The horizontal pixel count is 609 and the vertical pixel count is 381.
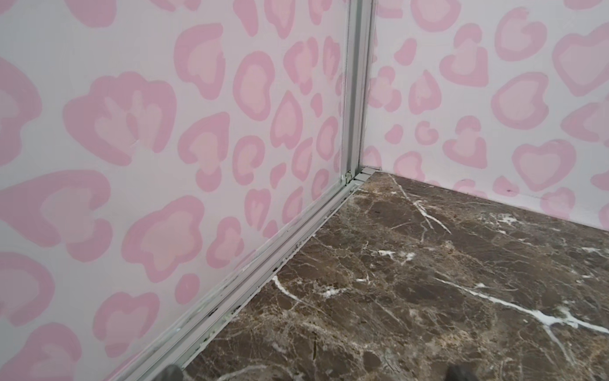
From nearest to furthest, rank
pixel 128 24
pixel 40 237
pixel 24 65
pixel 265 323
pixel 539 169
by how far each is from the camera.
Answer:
1. pixel 24 65
2. pixel 40 237
3. pixel 128 24
4. pixel 265 323
5. pixel 539 169

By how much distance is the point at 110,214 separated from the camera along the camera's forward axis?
255 mm

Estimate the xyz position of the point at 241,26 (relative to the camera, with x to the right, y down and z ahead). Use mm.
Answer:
(-66, -158, 323)

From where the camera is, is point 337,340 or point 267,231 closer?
point 337,340

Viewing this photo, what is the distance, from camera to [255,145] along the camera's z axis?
38.0cm

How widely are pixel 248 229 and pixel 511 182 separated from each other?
0.410 metres

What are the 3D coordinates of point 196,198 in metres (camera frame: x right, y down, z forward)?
(-0.117, 0.009, 0.324)

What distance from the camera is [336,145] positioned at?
55.6cm

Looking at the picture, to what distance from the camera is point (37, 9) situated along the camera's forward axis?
0.639 ft

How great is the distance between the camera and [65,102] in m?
0.215

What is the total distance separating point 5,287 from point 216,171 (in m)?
0.190

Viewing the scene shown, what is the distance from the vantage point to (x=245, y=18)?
326 millimetres

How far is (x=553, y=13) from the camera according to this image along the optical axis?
14.59 inches

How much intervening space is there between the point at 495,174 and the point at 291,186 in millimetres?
325

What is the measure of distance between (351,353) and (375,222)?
19.4 centimetres

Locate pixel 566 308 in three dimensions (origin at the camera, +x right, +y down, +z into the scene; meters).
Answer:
(0.260, 0.110, 0.280)

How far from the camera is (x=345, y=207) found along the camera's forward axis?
0.442 metres

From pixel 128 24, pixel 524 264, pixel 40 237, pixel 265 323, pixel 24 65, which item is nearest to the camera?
pixel 24 65

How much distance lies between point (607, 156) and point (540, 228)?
121mm

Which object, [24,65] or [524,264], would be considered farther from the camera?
[524,264]

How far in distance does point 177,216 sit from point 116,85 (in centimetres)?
12.4

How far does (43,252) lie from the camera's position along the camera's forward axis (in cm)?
22.1

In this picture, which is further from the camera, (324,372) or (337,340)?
(337,340)
